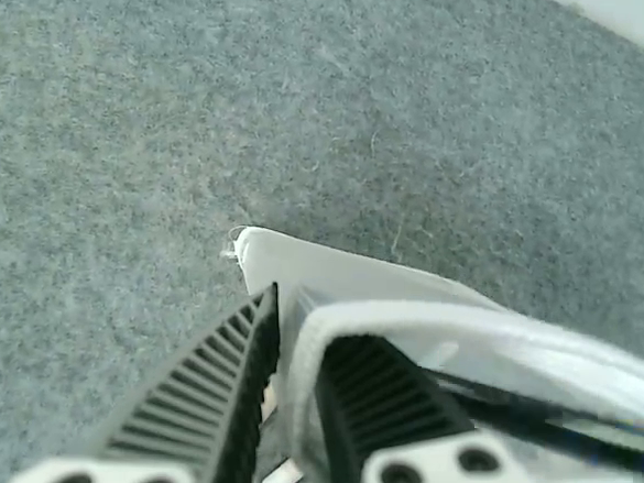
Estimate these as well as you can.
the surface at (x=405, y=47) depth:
33.5 cm
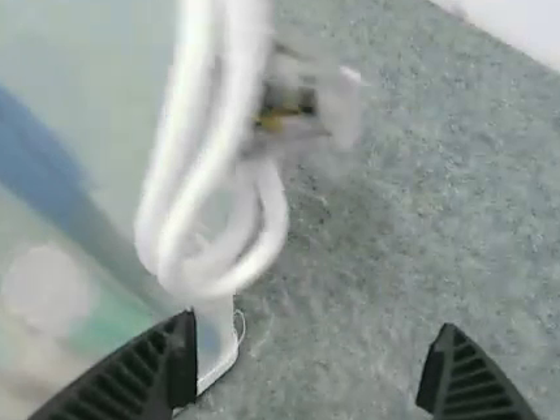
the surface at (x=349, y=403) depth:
22.6 cm
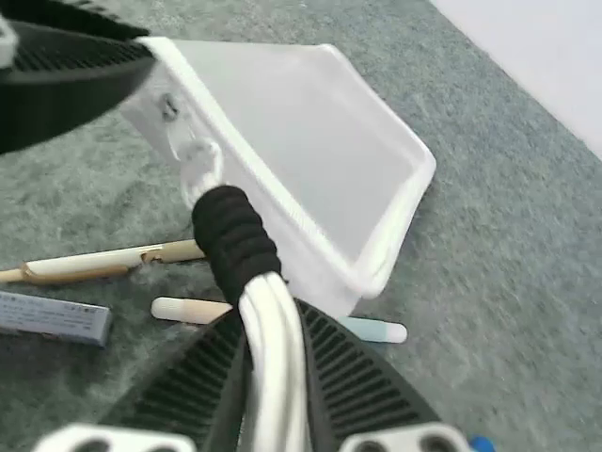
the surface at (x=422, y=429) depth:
7.6 cm
